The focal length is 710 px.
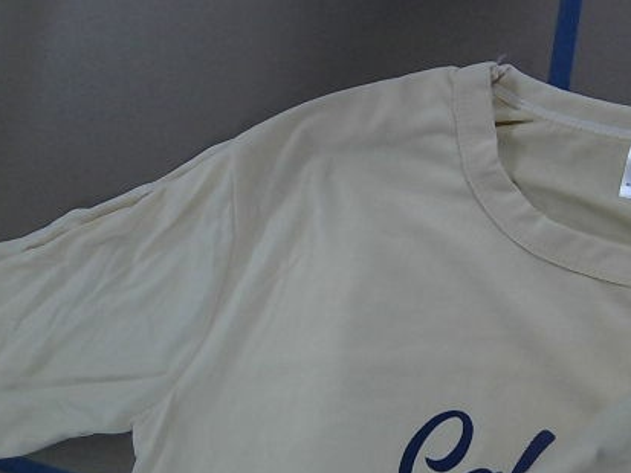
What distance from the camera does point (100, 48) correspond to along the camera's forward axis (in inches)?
16.74

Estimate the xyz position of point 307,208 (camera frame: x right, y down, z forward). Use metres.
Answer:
(-0.004, -0.014, 0.360)

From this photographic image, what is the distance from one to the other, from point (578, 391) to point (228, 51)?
252 mm

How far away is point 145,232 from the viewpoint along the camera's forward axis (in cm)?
39.3

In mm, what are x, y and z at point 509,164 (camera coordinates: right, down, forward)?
(91, -34, 326)

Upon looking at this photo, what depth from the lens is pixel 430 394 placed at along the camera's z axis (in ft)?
1.051

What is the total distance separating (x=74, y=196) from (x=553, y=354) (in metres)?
0.276

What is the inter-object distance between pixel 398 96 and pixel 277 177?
0.074 metres

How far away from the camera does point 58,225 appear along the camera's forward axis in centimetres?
41.2

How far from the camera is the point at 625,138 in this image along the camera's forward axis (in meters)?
0.308

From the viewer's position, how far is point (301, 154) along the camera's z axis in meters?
0.365

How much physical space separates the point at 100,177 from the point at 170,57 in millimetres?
79

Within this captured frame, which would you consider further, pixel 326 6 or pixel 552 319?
pixel 326 6

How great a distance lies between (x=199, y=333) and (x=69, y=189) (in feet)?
0.395

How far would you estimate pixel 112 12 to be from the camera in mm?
426

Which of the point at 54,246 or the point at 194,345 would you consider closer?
the point at 194,345

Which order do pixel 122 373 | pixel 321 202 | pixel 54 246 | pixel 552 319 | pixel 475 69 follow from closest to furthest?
pixel 552 319 < pixel 475 69 < pixel 321 202 < pixel 122 373 < pixel 54 246

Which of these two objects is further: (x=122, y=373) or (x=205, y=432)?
(x=122, y=373)

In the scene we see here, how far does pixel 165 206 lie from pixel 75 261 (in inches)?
2.46

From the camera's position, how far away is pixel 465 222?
329 millimetres

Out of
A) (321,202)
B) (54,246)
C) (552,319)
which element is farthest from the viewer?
(54,246)

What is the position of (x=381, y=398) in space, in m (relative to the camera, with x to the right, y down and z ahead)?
(0.031, 0.076, 0.329)

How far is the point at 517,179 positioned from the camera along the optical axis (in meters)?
0.324
